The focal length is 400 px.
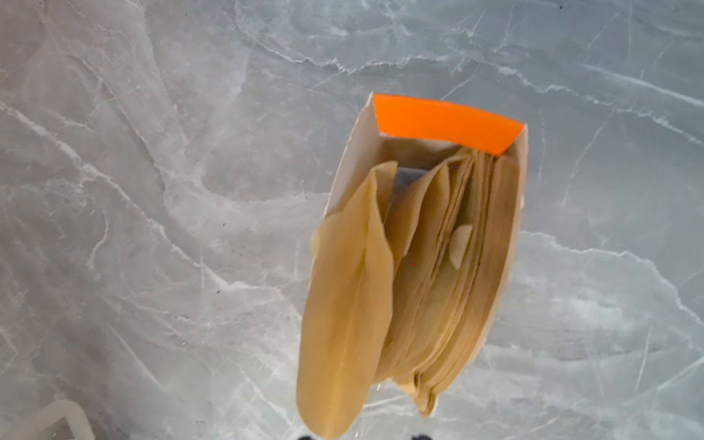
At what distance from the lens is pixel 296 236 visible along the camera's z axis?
0.27 m

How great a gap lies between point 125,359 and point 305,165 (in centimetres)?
17.7

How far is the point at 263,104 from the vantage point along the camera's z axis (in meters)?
0.29

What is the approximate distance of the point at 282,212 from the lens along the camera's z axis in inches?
10.75

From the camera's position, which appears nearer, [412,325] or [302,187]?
[412,325]

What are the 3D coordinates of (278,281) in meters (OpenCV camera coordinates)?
(-0.047, 0.038, 0.266)

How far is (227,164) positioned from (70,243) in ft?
0.45

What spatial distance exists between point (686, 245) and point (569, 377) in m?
0.09

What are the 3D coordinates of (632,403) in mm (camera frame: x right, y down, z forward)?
(148, 91, 205)

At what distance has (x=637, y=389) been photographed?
20.5 cm

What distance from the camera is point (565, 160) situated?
232mm

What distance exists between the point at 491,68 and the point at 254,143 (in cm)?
16.4

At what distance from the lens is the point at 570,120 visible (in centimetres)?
23.5

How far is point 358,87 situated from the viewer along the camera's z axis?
27.3cm

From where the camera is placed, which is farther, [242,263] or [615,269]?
[242,263]

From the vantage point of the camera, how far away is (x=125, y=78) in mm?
324

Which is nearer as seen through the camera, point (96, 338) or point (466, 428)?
point (466, 428)
